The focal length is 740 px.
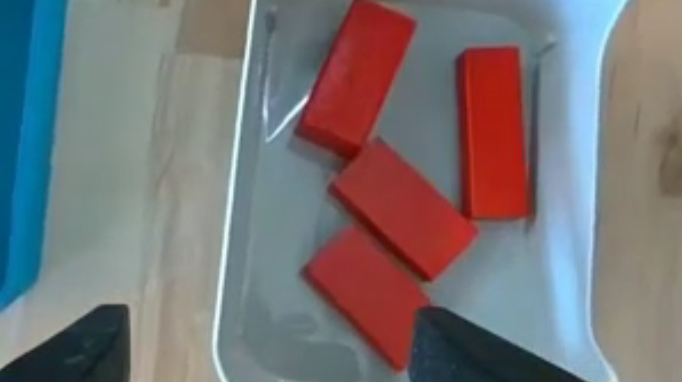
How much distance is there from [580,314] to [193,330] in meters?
0.156

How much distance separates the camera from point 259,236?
13.02 inches

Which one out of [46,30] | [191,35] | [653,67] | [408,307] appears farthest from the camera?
[653,67]

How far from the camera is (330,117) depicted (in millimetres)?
314

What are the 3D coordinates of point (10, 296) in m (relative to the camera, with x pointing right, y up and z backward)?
(-0.128, -0.041, -0.270)

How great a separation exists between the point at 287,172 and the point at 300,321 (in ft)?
0.219

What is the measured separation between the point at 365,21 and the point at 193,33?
82 mm

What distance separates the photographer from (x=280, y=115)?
34.1cm

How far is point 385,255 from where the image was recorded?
0.333m

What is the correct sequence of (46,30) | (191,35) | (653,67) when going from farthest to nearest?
(653,67)
(191,35)
(46,30)

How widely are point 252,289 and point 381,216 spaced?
6.4 cm

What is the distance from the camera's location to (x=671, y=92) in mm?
371

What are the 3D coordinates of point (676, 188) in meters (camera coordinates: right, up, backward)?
(0.148, 0.001, -0.363)

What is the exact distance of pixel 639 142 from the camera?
0.365 metres

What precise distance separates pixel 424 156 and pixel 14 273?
184 millimetres

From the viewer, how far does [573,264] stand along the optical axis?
0.306m

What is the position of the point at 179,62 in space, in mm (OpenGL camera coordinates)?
(-76, 60, -341)

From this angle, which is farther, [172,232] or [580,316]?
[172,232]

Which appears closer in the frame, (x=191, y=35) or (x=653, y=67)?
(x=191, y=35)

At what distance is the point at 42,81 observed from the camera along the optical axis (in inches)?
11.33

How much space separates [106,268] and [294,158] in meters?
0.098

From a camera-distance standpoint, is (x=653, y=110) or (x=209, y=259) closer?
(x=209, y=259)

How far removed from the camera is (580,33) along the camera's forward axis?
1.063 feet
